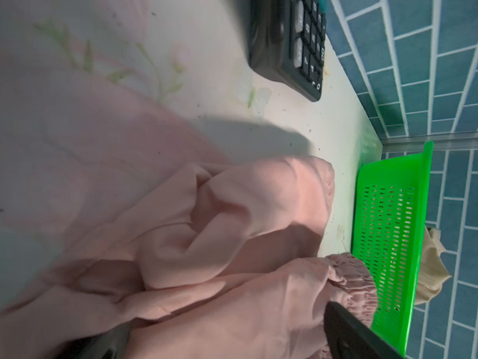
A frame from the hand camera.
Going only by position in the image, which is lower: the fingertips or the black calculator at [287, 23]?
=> the fingertips
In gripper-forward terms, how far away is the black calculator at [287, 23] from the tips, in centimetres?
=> 10.5 cm
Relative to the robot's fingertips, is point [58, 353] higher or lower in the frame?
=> lower
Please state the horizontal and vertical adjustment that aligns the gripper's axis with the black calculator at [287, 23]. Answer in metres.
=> 0.043 m to the right / 0.123 m up
